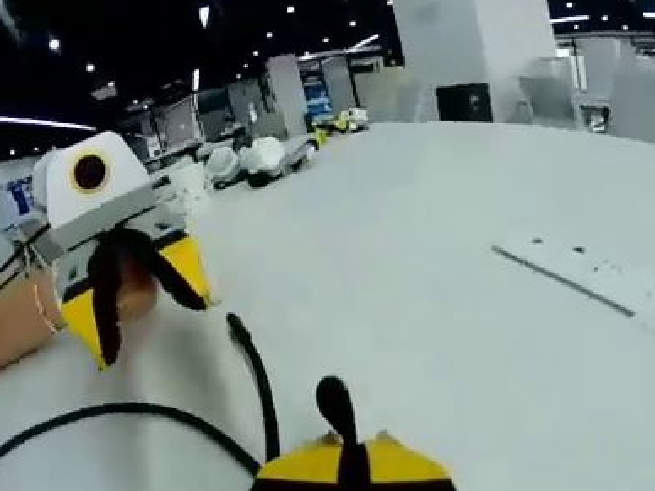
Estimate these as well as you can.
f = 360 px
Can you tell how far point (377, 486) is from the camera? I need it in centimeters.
Roughly 7.3 centimeters.
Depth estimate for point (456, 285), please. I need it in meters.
Roughly 0.216 meters.
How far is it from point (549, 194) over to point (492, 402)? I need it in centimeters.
Roughly 28.6 centimeters.
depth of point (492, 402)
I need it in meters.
Roughly 0.127 meters.
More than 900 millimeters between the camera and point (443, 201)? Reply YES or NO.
NO.
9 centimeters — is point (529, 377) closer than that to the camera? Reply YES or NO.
NO.
